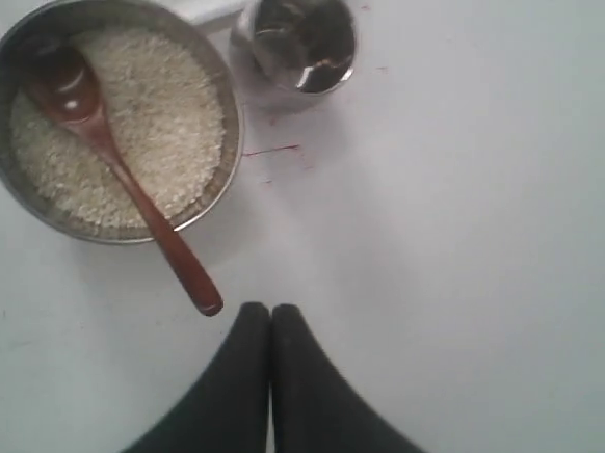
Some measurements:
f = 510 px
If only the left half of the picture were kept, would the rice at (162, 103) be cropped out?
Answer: No
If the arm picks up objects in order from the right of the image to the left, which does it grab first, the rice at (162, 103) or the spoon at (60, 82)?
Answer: The rice
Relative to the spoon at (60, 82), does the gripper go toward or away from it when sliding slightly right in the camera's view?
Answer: Away from
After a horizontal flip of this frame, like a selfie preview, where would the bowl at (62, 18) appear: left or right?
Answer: Right
